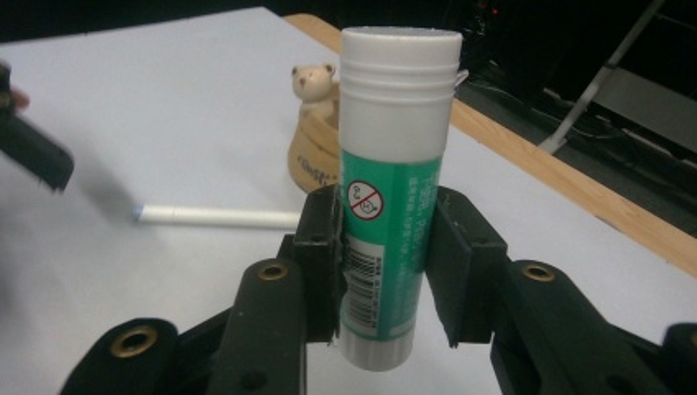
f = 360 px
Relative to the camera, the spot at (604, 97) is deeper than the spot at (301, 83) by 1.18 meters.
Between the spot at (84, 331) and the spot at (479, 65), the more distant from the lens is the spot at (479, 65).
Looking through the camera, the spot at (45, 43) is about 0.38 meters away.
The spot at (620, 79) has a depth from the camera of 1.35 meters.
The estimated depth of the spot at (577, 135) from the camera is 1.70 meters.
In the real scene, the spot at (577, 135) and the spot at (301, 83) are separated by 1.86 meters, point to point.
